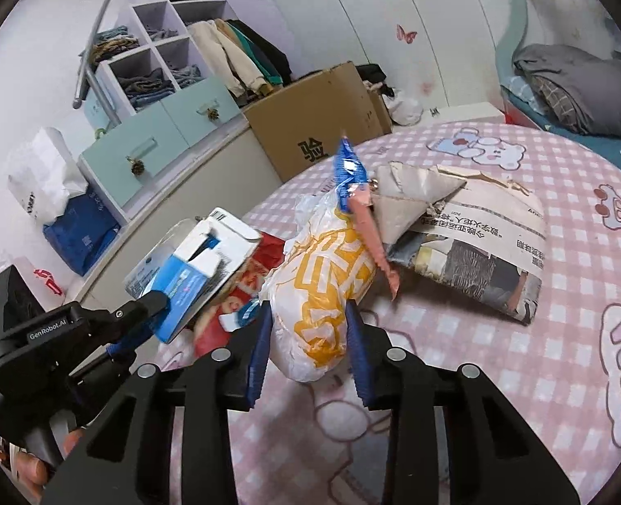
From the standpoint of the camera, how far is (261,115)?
0.91m

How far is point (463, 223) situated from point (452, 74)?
149.8 cm

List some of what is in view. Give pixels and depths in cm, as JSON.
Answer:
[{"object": "carton", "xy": [201, 270], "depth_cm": 17.5}, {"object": "red wrapper", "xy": [246, 294], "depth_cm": 18.6}, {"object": "cardboard box", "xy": [316, 122], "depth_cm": 87.0}]

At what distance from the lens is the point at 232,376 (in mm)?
71

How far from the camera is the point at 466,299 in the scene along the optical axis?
0.14 m

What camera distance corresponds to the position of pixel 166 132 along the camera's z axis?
740 millimetres

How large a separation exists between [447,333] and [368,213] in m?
0.09

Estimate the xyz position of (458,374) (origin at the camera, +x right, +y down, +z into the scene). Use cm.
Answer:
(4.9, 4.1, 6.6)

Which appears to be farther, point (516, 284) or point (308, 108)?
point (308, 108)

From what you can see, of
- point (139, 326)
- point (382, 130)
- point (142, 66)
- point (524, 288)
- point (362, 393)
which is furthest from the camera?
point (382, 130)

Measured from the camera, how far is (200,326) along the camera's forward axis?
0.17 m

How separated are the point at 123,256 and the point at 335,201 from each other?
665 millimetres

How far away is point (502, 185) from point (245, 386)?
20.7 cm

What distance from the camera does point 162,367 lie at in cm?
21.2

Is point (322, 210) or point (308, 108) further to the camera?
point (308, 108)

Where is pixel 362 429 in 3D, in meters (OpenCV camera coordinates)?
(0.028, 0.097, 0.110)

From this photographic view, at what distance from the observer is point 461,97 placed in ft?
3.53

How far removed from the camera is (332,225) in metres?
0.14
